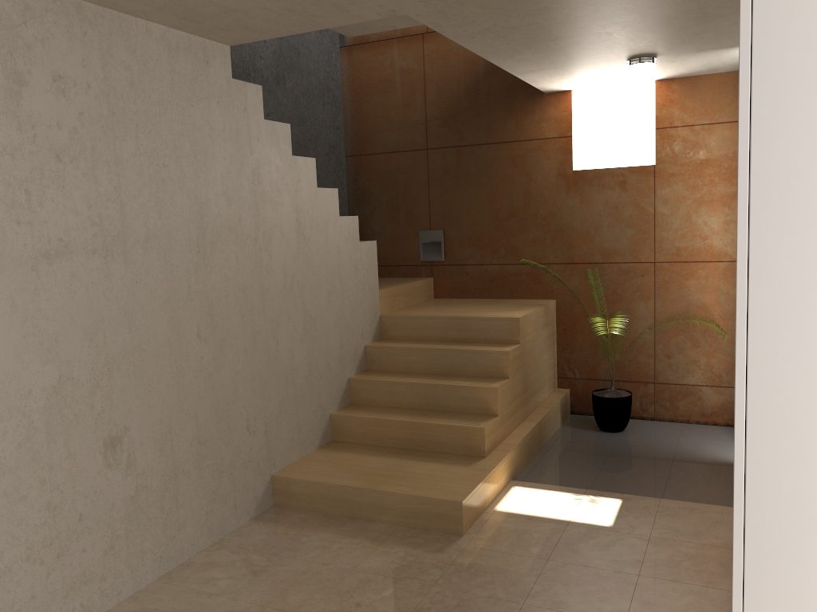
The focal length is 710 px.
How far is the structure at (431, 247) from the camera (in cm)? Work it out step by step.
Opposite edges: (431, 230), (431, 261)
Physical span ≈ 26.7 cm
Span in the image = 261 − 230 = 31 px
Distance from the camera = focal length × physical span ÷ span in the image = 710 × 26.7 ÷ 31 = 611.5 cm
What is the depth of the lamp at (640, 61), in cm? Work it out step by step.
Opposite edges: (627, 61), (656, 60)
Physical span ≈ 18.3 cm
Span in the image = √((656 − 627)² + (61 − 60)²) = 29 px
Distance from the camera = focal length × physical span ÷ span in the image = 710 × 18.3 ÷ 29 = 448.0 cm
